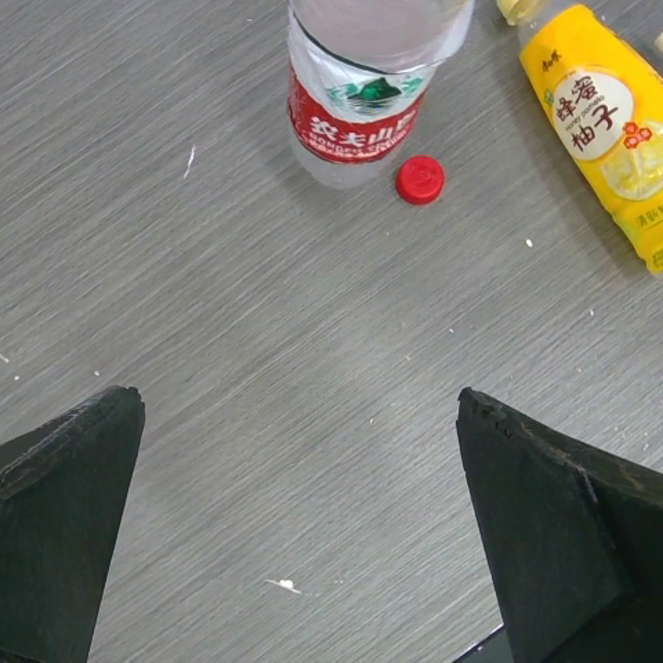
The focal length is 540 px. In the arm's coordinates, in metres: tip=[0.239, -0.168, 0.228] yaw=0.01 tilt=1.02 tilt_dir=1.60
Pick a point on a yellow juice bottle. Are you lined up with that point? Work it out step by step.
Yellow juice bottle: pixel (660, 173)
Where the gripper would land if lowered straight down: (313, 406)
Offset right in the image ≈ 0.198 m
Offset up in the image ≈ 0.129 m
Image right, in the arm's axes = (cos(yaw), sin(yaw)) = (cos(0.01), sin(0.01)) = (1.000, 0.010)
Image up, in the arm's axes = (-sin(yaw), cos(yaw)) = (-0.010, 1.000)
Move = offset right * image right + offset up * image up = 0.198 * (1.000, 0.010) + 0.129 * (-0.010, 1.000) = (0.197, 0.131) m
Goal = tip + move = (0.239, -0.168) + (0.197, 0.131) = (0.436, -0.037) m
Distance to move = sqrt(0.197^2 + 0.131^2) = 0.237 m
Lined up (within 0.02 m)? 0.237 >= 0.02, so no
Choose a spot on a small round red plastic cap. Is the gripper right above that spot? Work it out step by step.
Small round red plastic cap: pixel (421, 173)
Where the gripper would land if lowered straight down: (313, 406)
Offset right in the image ≈ 0.073 m
Offset up in the image ≈ 0.152 m
Image right, in the arm's axes = (cos(yaw), sin(yaw)) = (cos(0.01), sin(0.01)) = (1.000, 0.010)
Image up, in the arm's axes = (-sin(yaw), cos(yaw)) = (-0.010, 1.000)
Move = offset right * image right + offset up * image up = 0.073 * (1.000, 0.010) + 0.152 * (-0.010, 1.000) = (0.071, 0.153) m
Goal = tip + move = (0.239, -0.168) + (0.071, 0.153) = (0.310, -0.015) m
Distance to move = sqrt(0.071^2 + 0.153^2) = 0.169 m
Lined up (within 0.02 m)? 0.169 >= 0.02, so no
